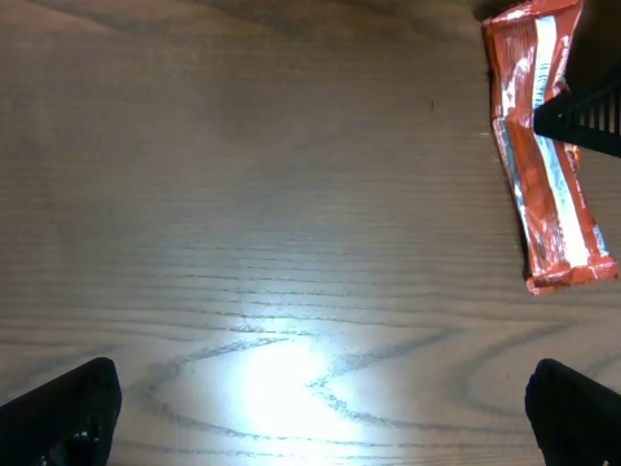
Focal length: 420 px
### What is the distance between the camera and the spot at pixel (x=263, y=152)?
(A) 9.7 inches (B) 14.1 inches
A

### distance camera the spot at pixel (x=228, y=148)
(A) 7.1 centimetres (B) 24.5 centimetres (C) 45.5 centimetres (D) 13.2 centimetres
B

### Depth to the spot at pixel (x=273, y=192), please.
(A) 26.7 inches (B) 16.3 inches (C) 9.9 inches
C

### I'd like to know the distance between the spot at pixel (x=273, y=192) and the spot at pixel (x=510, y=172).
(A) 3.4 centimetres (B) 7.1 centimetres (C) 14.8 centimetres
C

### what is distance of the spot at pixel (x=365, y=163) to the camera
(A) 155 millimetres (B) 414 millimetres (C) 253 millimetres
C

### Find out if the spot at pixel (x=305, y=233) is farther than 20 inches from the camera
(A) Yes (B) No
B

